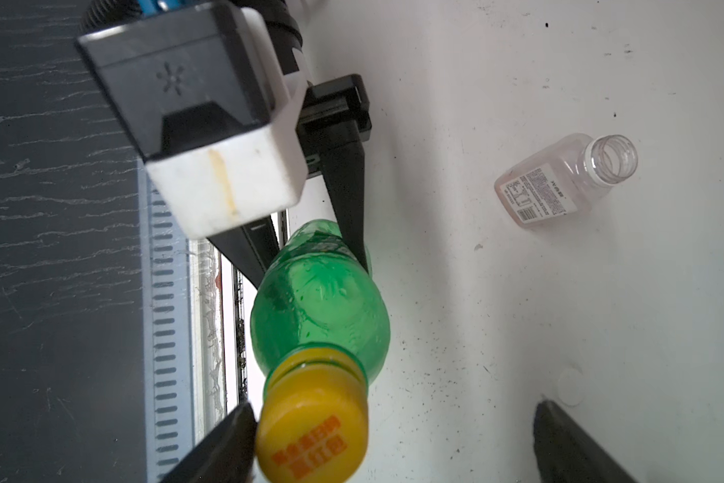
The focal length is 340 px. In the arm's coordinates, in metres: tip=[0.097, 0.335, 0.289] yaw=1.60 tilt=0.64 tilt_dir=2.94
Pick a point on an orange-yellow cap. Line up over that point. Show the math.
Orange-yellow cap: at (313, 444)
Spot straight below the gripper: (377, 370)
Offset right in the picture ≈ -0.023 m
Offset up in the picture ≈ -0.003 m
Picture right, in the arm's axes = (cos(yaw), sin(yaw)) = (cos(1.60), sin(1.60)) = (-0.029, 1.000)
Picture up, in the arm's axes = (-sin(yaw), cos(yaw)) = (-1.000, -0.029)
Move = offset right · picture right + offset up · picture up = -0.023 · (-0.029, 1.000) + (-0.003) · (-1.000, -0.029) = (0.004, -0.023) m
Goal = tip + move = (0.097, 0.335) + (0.004, -0.023) = (0.101, 0.312) m
Length of the move = √(0.004² + (-0.023)²) = 0.023 m
Lined up already (within 0.02 m)? 0.023 ≥ 0.02, so no
